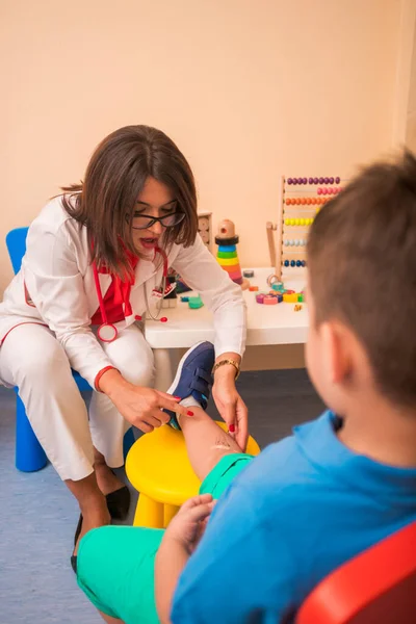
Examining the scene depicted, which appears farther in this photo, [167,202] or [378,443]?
[167,202]

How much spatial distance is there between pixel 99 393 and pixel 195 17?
4.04 ft

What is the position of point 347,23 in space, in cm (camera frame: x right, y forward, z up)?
(45, 181, 93)

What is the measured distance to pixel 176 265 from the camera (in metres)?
1.51

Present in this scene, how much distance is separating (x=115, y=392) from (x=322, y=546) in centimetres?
77

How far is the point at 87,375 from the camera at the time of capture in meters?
1.29

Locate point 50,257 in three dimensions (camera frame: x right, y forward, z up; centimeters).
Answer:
(-36, 129, 13)

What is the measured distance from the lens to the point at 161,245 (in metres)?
1.36

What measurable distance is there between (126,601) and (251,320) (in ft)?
2.96

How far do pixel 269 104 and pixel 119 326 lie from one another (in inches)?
37.3

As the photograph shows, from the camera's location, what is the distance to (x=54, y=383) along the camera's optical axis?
49.3 inches

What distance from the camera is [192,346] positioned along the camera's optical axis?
55.9 inches

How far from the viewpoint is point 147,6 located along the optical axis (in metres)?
1.76

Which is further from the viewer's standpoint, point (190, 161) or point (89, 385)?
point (190, 161)

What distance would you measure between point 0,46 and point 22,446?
1247mm

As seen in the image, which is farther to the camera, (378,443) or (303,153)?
(303,153)

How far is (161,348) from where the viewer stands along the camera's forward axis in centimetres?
151

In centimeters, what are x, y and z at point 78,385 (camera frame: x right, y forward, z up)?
(-34, 148, -19)

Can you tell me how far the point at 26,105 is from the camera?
183 cm

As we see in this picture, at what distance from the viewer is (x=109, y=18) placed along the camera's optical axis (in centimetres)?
176

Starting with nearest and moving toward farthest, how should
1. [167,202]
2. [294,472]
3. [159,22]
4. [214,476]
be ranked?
[294,472] → [214,476] → [167,202] → [159,22]

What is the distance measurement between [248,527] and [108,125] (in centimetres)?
161

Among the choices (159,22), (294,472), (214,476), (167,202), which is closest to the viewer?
(294,472)
